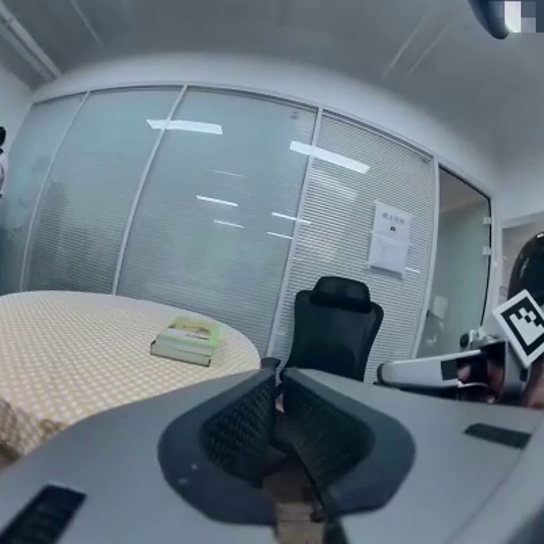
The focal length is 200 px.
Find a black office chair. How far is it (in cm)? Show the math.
Location: (334, 331)
Endpoints: (295, 319), (377, 333)
Size in pixels = √((377 − 295)² + (333 − 319)²) = 83 px
Physical size ≈ 47.4 cm
Depth = focal length × physical size / size in pixels = 200 × 47.4 / 83 = 114.2 cm
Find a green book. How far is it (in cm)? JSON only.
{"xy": [187, 339], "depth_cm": 51.8}
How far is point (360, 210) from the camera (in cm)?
132.8
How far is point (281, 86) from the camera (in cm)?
131.1
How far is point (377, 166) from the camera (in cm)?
135.6
